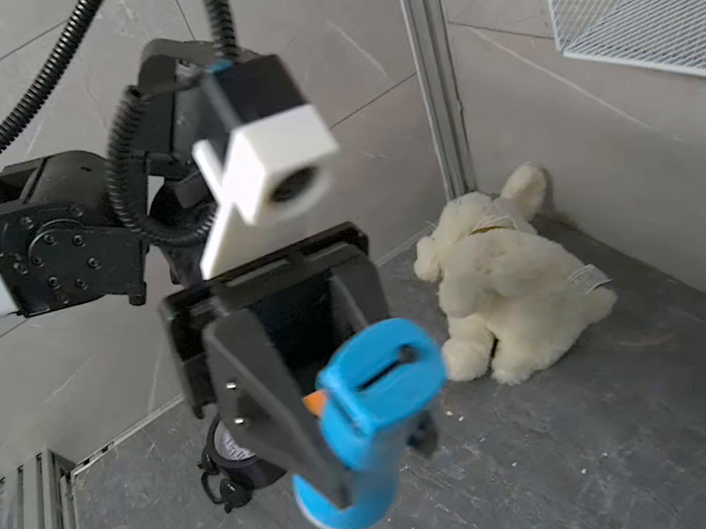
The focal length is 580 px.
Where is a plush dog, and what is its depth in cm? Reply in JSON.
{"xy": [522, 298], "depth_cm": 55.0}
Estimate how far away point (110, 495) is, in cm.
71.1
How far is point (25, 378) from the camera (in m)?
0.774
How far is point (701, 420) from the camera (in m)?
0.489
